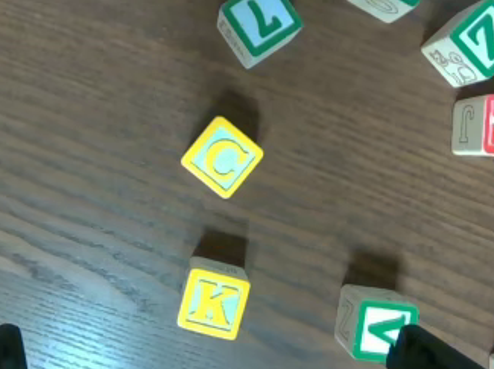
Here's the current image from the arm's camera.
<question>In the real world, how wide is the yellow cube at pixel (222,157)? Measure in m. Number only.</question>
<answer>0.029</answer>
